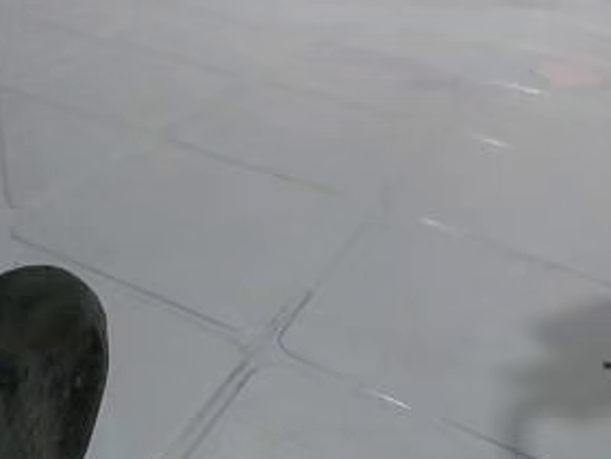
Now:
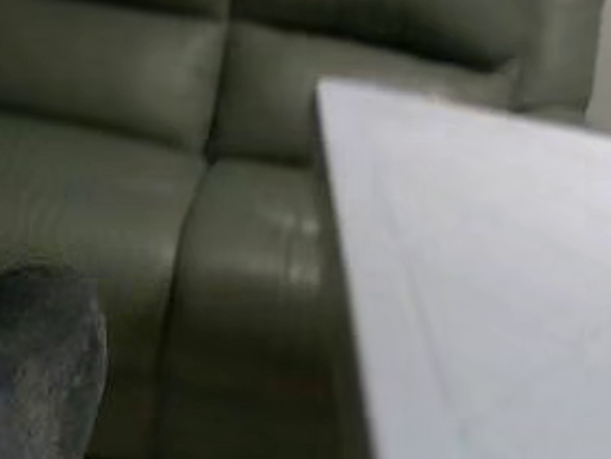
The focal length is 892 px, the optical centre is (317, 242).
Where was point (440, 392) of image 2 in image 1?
[0, 194]
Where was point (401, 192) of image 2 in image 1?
[15, 37]
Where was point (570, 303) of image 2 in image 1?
[175, 99]
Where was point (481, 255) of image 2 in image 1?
[89, 75]
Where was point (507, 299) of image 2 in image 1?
[106, 106]
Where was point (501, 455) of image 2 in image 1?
[51, 233]
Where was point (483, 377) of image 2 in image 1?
[55, 174]
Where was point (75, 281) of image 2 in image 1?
on the gripper
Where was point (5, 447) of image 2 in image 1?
on the gripper
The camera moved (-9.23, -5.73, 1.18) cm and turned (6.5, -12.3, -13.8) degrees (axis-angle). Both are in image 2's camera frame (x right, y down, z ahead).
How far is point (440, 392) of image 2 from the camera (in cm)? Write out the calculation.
Match in image 1: (0, 194)
Lens distortion: small
With the camera's turn undone = (0, 194) rotated by (-6.5, 12.3, 13.8) degrees = (210, 246)
Disparity in x = 210 − 440 = -230 px
Pixels from centre = 210 − 317 = -107 px
Depth = (focal length × move right − pixels from centre × move ahead) / disparity = (892 × (-9.23) − (-107) × 1.18) / (-230) = (-8233.16 − (-126.26)) / (-230) = -8106.9 / (-230) = 35.2 cm
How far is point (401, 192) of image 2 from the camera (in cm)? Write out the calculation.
Match in image 1: (15, 37)
Lens distortion: small
With the camera's turn undone = (15, 37) rotated by (-6.5, 12.3, 13.8) degrees = (261, 108)
Disparity in x = 261 − 401 = -140 px
Pixels from centre = 261 − 317 = -56 px
Depth = (focal length × move right − pixels from centre × move ahead) / disparity = (892 × (-9.23) − (-56) × 1.18) / (-140) = (-8233.16 − (-66.08)) / (-140) = -8167.08 / (-140) = 58.3 cm
